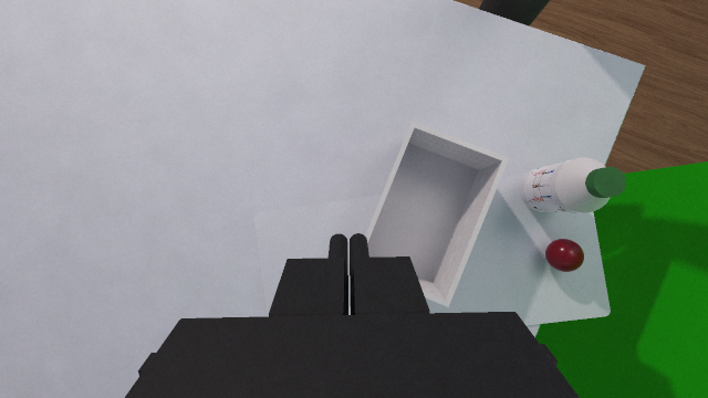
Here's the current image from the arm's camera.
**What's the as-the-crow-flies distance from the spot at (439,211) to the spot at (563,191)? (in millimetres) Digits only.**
150

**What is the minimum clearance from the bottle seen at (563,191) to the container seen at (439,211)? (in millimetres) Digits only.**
55

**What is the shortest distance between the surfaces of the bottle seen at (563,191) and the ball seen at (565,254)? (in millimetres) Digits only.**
36

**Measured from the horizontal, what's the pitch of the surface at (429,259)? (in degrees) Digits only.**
0

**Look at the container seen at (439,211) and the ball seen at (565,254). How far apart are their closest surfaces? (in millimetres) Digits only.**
111

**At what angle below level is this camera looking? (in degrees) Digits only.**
85

